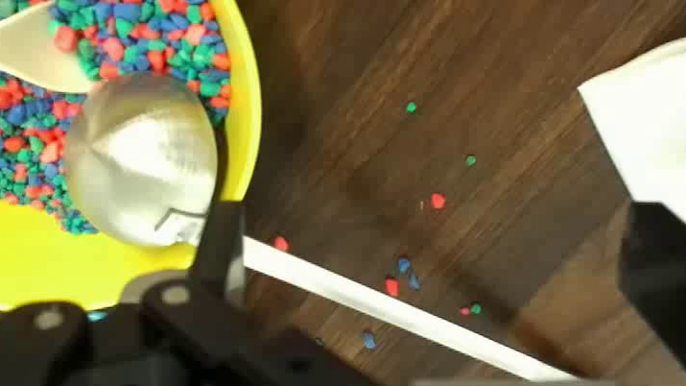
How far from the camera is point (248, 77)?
8.86 inches

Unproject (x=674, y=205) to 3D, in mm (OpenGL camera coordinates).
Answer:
(148, -5, -326)

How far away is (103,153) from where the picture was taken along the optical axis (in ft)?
0.768

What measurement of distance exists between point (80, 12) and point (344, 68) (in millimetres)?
108

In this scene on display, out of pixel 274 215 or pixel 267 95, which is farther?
pixel 274 215

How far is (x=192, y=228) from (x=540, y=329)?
0.200 meters

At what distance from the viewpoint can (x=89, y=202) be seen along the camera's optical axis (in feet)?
0.785

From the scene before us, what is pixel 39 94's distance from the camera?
27.2cm

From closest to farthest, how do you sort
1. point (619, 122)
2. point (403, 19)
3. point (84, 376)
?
point (84, 376) < point (403, 19) < point (619, 122)

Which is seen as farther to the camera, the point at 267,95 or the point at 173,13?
the point at 267,95

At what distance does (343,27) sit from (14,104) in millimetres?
137

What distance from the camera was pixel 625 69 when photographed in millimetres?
296

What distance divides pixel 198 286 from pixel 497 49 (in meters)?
0.208

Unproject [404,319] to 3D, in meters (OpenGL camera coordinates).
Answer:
(0.025, -0.053, -0.302)

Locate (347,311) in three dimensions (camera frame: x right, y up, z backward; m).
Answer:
(0.002, -0.059, -0.359)

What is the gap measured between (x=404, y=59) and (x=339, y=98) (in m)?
0.032

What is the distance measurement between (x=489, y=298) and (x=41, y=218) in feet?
0.696

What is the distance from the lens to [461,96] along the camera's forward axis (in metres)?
0.301

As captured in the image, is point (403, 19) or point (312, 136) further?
point (312, 136)

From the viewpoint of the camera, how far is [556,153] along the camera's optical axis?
0.315 meters

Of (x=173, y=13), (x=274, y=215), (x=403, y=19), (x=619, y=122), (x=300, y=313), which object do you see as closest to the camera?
(x=173, y=13)

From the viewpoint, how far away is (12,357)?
0.318ft

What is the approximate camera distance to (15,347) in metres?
0.099
